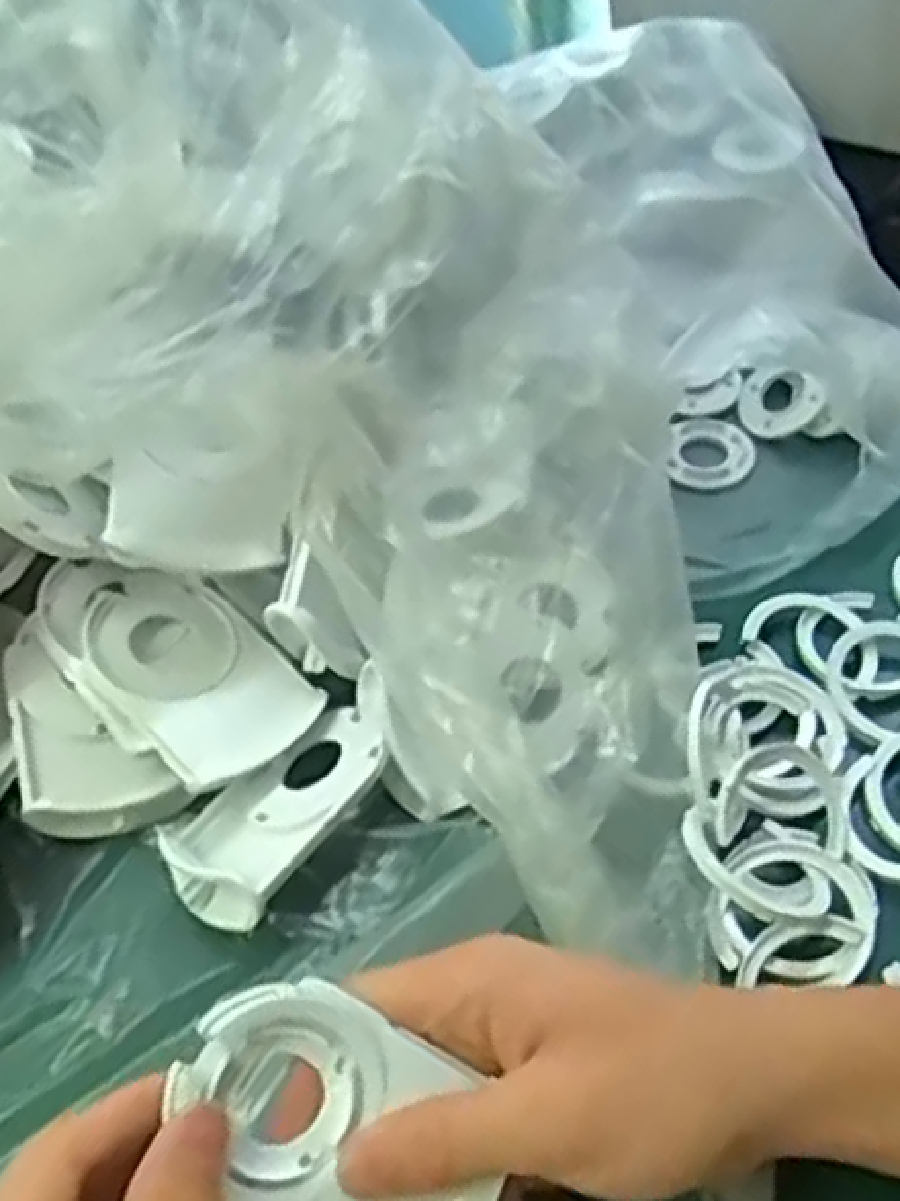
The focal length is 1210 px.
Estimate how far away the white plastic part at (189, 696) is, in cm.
41.7
